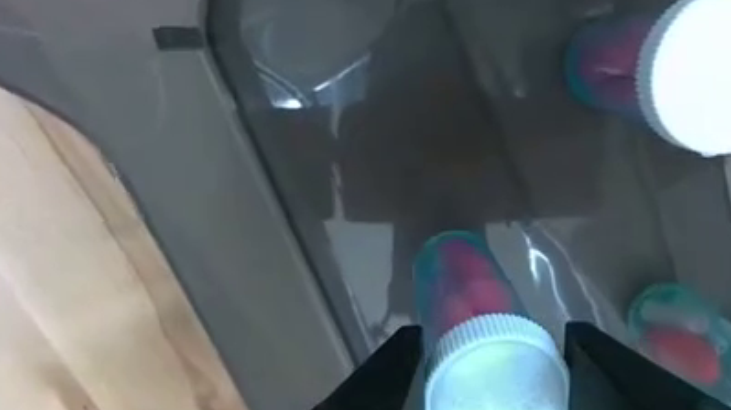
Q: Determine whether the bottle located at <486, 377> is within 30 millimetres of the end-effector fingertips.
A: yes
